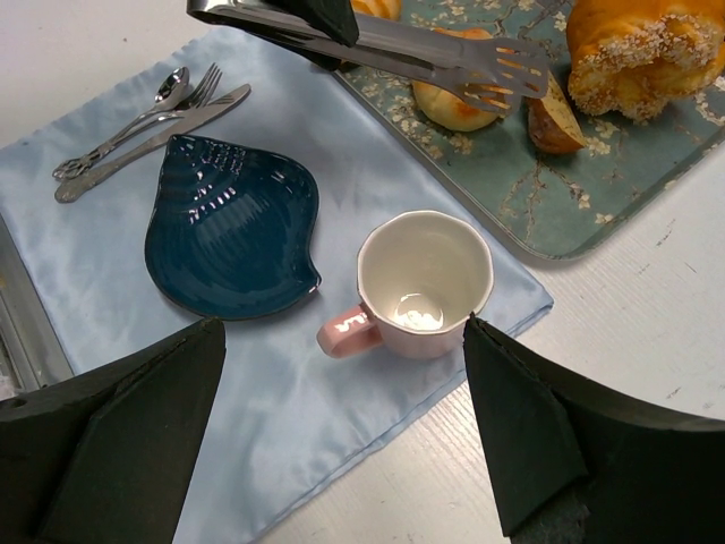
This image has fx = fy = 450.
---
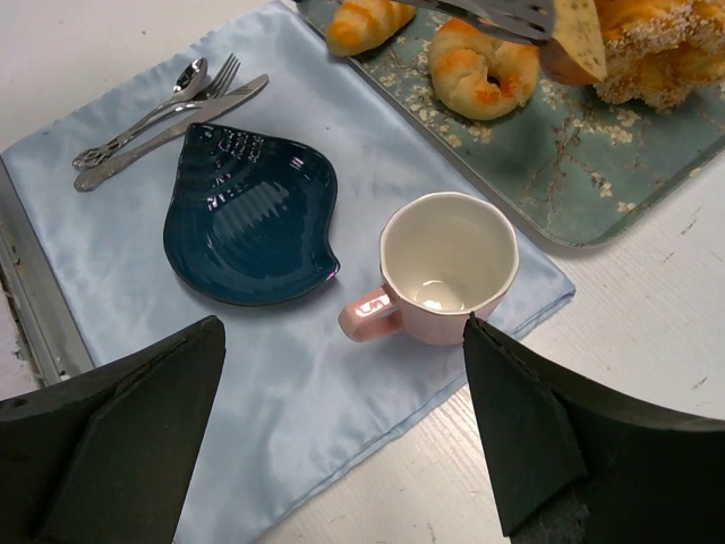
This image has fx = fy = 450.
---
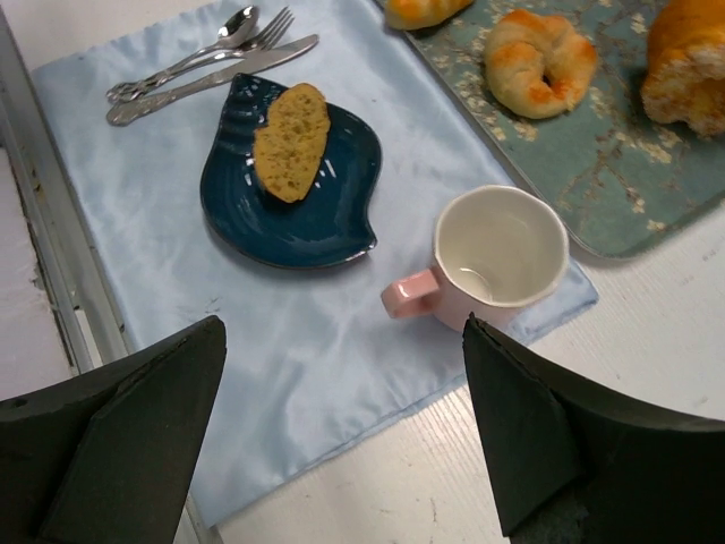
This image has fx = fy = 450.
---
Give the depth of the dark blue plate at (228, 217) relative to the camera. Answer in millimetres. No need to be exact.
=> ~368 millimeters
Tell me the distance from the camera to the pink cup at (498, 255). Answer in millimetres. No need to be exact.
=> ~336 millimeters
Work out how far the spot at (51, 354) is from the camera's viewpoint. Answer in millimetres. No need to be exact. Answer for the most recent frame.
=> ~354 millimeters
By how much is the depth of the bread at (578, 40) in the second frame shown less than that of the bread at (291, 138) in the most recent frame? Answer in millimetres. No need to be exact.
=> 74 millimeters
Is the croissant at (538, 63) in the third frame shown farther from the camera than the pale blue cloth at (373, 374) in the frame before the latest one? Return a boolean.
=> True
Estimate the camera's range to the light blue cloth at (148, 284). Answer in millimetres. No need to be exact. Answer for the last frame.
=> ~371 millimeters
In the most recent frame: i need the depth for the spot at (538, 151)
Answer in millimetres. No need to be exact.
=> ~421 millimeters
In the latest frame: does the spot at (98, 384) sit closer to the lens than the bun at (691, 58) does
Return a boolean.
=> True
